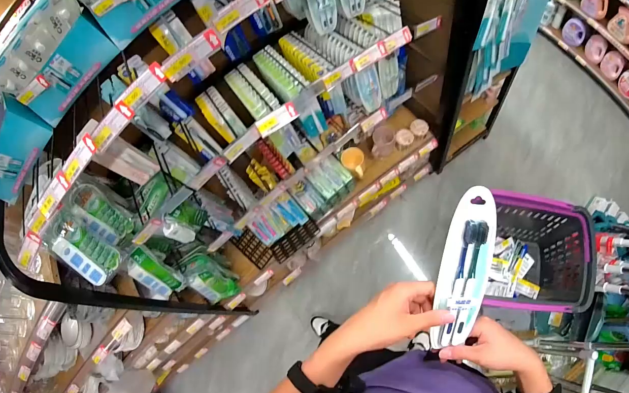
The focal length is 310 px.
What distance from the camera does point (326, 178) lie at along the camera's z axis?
1.225 m

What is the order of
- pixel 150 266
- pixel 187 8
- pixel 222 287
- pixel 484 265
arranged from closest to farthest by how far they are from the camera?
pixel 484 265, pixel 187 8, pixel 150 266, pixel 222 287

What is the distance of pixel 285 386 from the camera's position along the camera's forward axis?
35.2 cm

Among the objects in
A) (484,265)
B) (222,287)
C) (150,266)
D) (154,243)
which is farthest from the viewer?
(222,287)

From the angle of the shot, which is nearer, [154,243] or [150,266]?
[150,266]

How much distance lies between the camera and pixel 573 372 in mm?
924

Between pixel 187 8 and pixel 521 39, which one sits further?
pixel 521 39

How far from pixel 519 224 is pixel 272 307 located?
1.283 meters

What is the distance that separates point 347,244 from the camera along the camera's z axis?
155.6 centimetres

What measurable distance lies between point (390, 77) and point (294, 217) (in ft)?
2.188

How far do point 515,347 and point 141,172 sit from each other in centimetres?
81.3

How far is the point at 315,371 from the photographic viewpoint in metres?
0.344

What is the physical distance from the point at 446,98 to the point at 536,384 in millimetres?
1001

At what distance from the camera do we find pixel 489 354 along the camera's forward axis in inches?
13.19

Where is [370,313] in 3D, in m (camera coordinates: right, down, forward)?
(0.067, 0.143, 0.360)

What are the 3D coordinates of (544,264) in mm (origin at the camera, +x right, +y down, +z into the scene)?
(1127, 301, 1212)

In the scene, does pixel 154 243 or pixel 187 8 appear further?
pixel 154 243

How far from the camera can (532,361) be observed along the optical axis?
1.015 feet

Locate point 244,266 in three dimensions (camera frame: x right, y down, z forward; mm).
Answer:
(-304, 292, 1297)

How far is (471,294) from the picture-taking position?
1.141ft

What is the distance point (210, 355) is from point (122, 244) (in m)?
1.088

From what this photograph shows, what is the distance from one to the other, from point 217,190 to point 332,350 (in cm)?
108.4

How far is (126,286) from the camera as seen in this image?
2.664 ft
